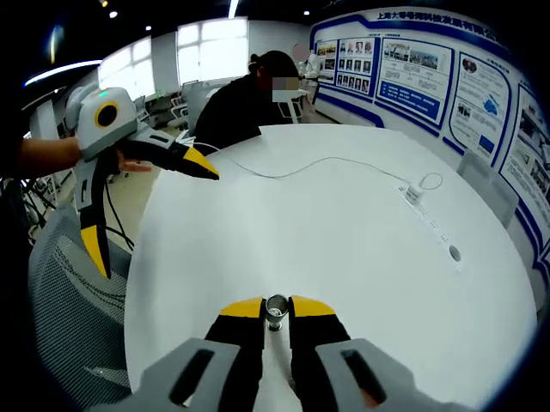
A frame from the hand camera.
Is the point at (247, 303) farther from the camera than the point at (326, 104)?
No
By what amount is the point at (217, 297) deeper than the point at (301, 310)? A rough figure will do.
Approx. 115 millimetres
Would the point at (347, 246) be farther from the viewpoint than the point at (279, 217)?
No
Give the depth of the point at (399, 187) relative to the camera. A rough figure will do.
Approx. 383 millimetres
